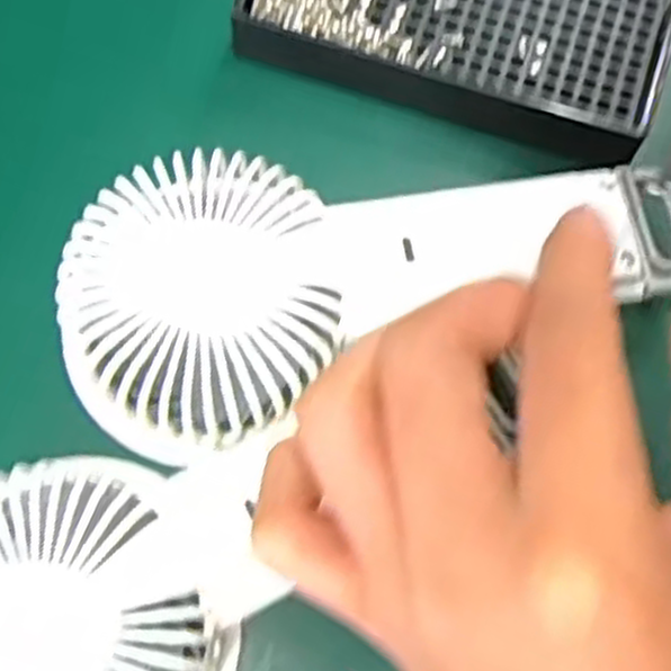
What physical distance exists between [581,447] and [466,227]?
0.109 metres

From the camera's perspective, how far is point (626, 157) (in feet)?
0.884

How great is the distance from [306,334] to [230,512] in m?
0.050

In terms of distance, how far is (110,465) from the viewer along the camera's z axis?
0.824ft

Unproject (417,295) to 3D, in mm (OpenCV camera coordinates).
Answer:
(22, -11, 242)

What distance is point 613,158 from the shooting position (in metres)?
0.272

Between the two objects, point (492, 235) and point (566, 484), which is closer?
point (566, 484)

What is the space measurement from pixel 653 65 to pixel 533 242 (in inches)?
3.33

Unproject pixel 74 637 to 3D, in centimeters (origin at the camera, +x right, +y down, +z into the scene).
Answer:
(-6.1, 7.0, 20.7)

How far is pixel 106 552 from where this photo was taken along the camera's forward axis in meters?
0.216

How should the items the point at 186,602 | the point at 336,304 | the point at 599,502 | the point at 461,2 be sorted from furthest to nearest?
the point at 461,2
the point at 336,304
the point at 186,602
the point at 599,502

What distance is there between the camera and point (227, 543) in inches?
8.82

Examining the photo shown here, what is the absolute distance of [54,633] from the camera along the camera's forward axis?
8.16 inches

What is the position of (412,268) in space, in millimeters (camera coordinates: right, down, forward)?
(21, -19, 244)

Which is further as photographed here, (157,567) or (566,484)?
(157,567)

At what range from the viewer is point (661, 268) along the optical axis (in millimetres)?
256

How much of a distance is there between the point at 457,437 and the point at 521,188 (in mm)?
118

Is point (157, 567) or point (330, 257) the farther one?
point (330, 257)

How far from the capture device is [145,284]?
0.238 meters

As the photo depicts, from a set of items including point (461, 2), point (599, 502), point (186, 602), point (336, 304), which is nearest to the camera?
point (599, 502)

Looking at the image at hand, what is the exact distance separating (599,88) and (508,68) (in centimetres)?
3.0

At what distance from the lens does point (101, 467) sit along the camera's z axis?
251mm

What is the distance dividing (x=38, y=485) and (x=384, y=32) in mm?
177
